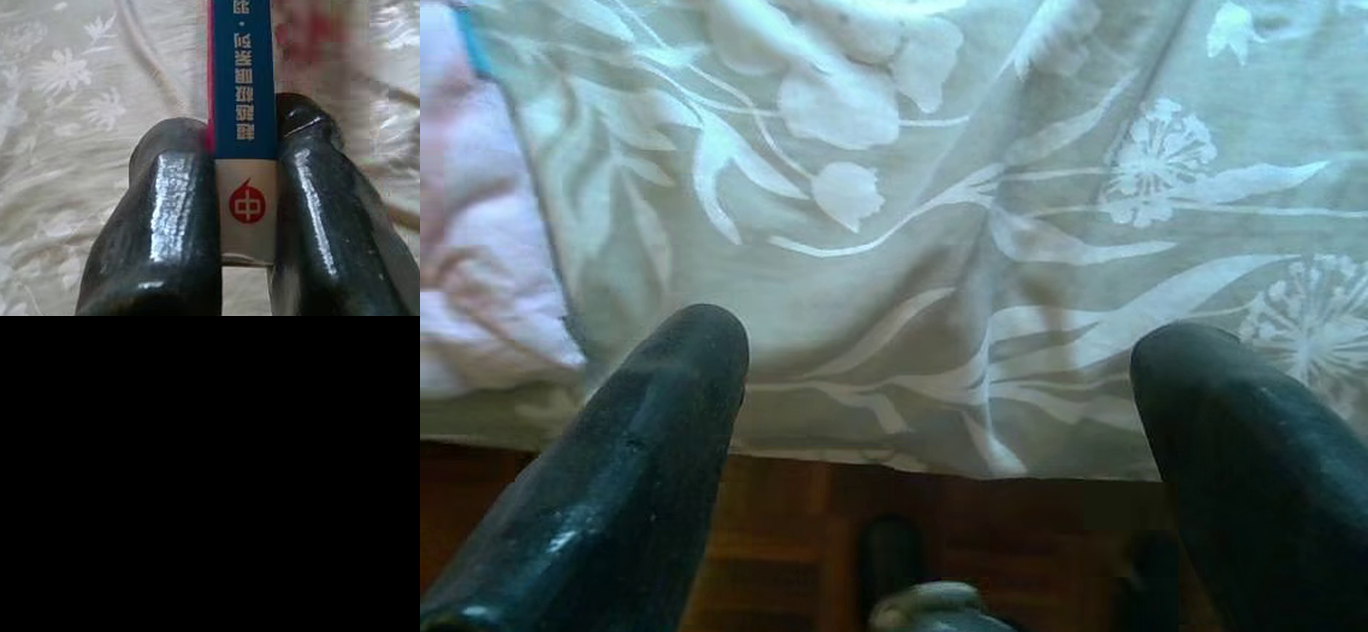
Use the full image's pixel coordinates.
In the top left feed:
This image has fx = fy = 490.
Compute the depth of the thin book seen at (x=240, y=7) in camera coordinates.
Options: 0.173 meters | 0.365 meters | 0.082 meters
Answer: 0.082 meters
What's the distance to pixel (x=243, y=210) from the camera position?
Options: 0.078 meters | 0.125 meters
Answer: 0.078 meters
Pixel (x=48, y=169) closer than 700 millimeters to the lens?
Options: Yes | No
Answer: Yes
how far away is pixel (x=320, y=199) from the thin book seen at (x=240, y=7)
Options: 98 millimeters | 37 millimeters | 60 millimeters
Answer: 37 millimeters
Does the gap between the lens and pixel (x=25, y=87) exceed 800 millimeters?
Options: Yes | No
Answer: No
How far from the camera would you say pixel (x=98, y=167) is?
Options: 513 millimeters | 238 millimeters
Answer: 513 millimeters
